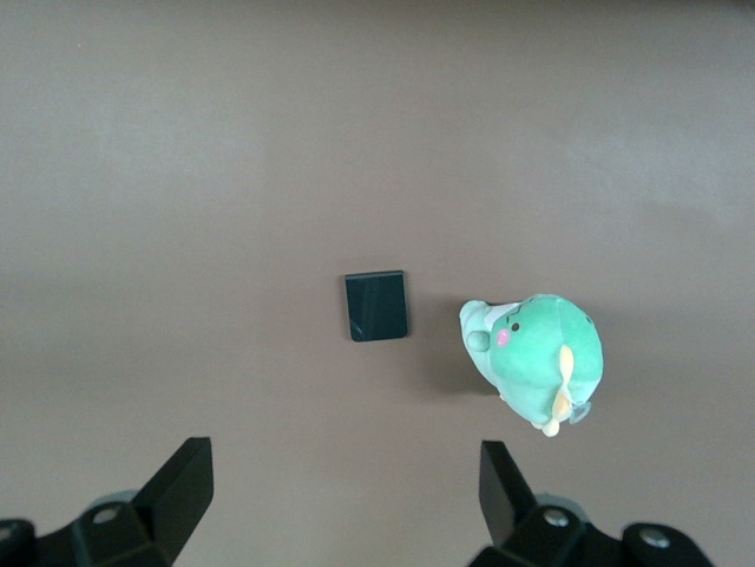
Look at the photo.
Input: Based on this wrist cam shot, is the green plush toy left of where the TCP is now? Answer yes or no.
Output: No
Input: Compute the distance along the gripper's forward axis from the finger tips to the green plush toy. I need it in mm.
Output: 243 millimetres
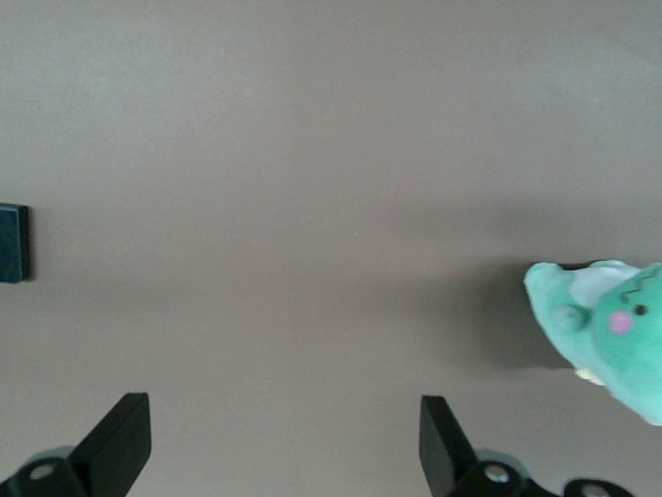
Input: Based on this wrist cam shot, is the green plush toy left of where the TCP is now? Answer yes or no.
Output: No
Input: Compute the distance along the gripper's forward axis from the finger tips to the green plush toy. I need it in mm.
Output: 180 millimetres
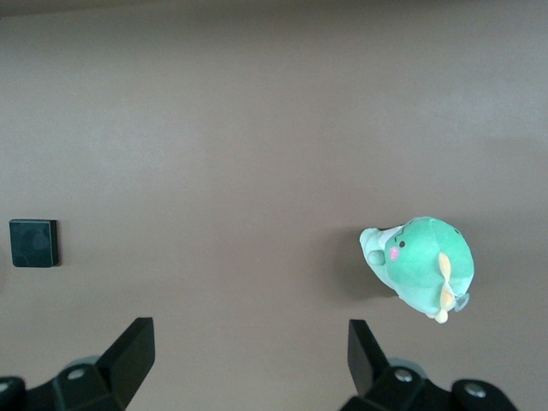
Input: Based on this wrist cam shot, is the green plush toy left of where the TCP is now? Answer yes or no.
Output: No
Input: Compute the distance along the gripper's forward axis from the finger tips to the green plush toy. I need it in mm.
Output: 229 millimetres
